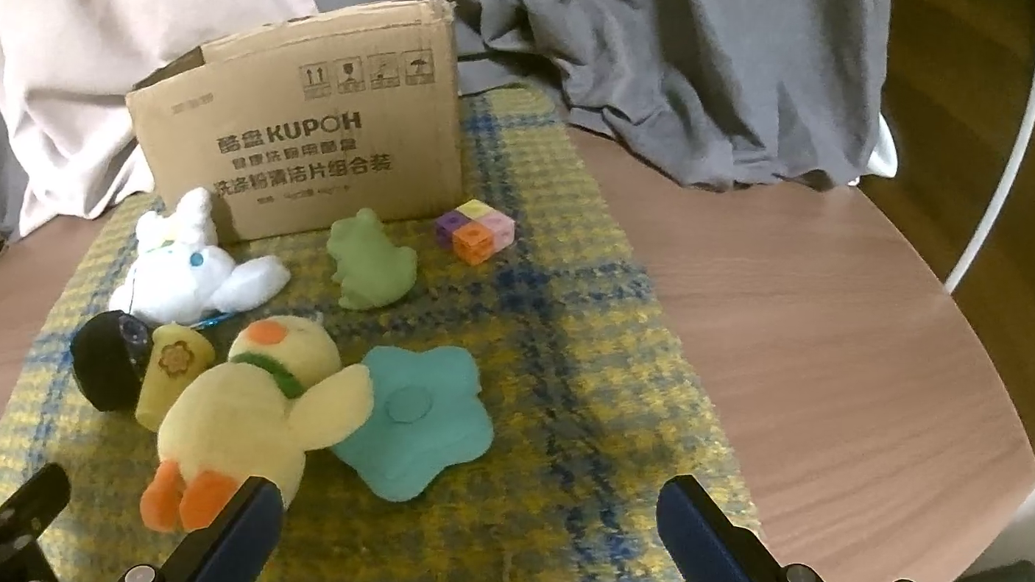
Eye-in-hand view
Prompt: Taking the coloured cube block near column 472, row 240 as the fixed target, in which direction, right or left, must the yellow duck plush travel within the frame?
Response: right

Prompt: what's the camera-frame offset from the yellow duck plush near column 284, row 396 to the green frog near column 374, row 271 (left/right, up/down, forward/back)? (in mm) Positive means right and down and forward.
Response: (+21, -66, +85)

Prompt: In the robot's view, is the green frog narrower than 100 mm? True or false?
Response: True.

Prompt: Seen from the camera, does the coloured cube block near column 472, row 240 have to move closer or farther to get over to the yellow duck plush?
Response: closer

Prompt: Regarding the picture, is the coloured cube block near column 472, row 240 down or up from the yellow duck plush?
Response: up

